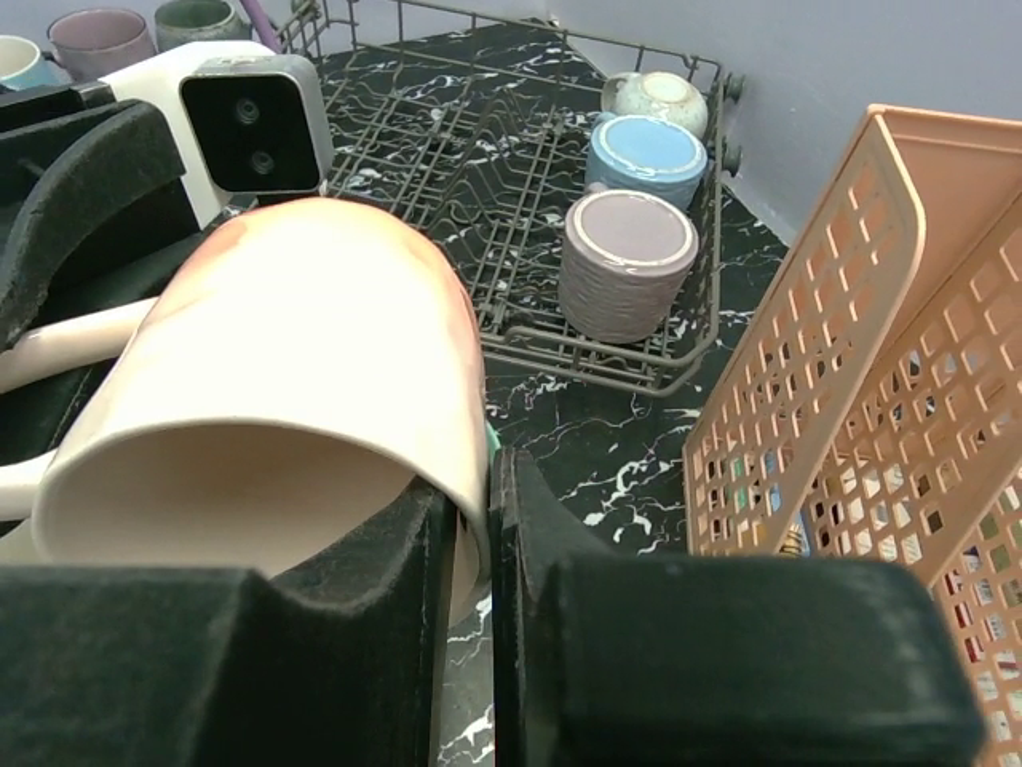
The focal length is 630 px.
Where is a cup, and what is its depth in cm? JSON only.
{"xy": [299, 376], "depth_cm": 10.8}
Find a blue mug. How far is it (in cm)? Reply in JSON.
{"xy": [641, 152], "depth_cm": 53.3}
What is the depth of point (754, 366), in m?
0.356
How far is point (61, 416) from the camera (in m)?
0.149
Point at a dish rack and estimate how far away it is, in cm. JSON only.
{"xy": [463, 139], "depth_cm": 69.2}
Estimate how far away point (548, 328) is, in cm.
53.6
